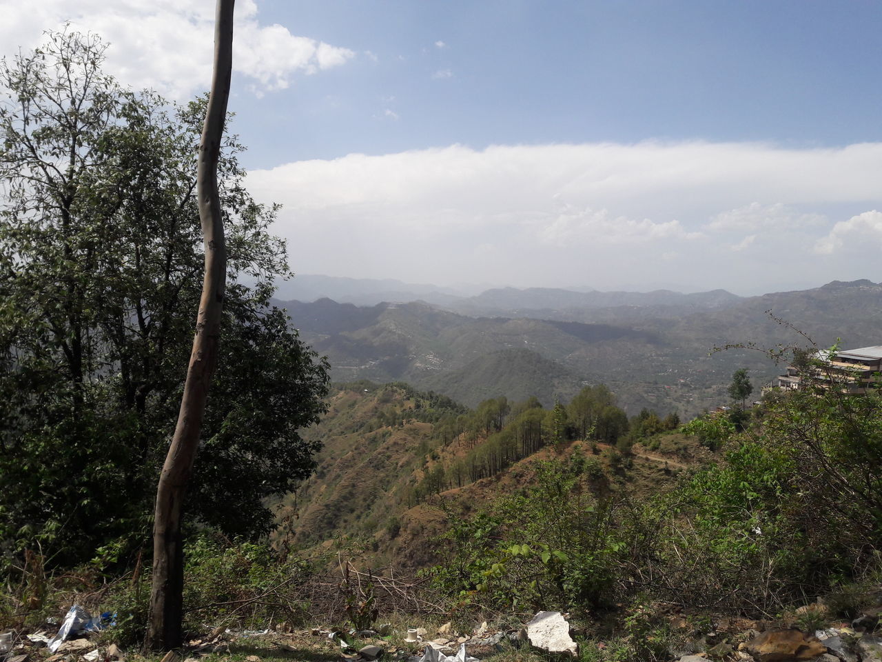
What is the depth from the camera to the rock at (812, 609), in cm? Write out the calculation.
Opposite edges: (795, 611), (829, 609)
Real size parallel to the image plane ≈ 27.8 cm
Size in pixels = sqrt((829 - 795)^2 + (611 - 609)^2) = 34 px
Focal length ≈ 430 px
Depth = focal length * real size / size in pixels = 430 * 27.8 / 34 = 351.6 cm
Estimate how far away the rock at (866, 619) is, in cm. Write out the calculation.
Opposite edges: (853, 627), (881, 606)
Real size parallel to the image plane ≈ 26.0 cm
Size in pixels = sqrt((881 - 853)^2 + (627 - 606)^2) = 35 px
Depth = focal length * real size / size in pixels = 430 * 26.0 / 35 = 319.4 cm
